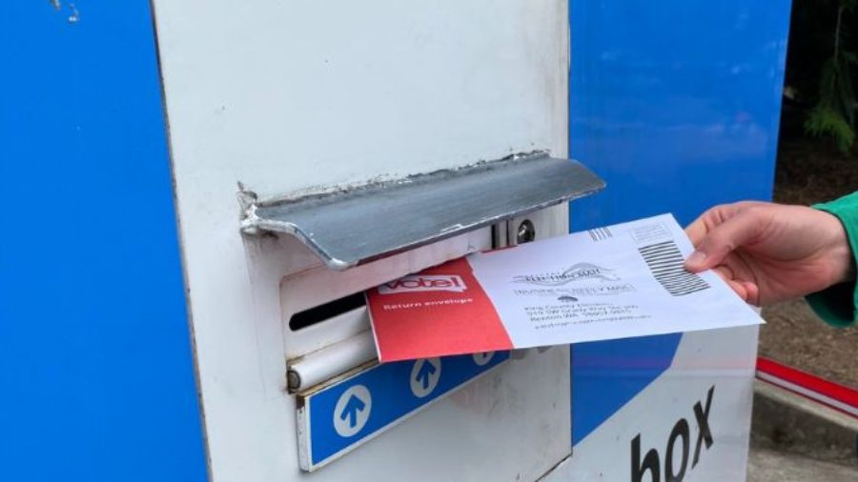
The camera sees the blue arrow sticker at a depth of 32.7 inches.
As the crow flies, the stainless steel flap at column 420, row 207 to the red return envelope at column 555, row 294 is 4.8 inches.
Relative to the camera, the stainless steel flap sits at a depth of 31.2 inches.
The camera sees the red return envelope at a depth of 33.2 inches.
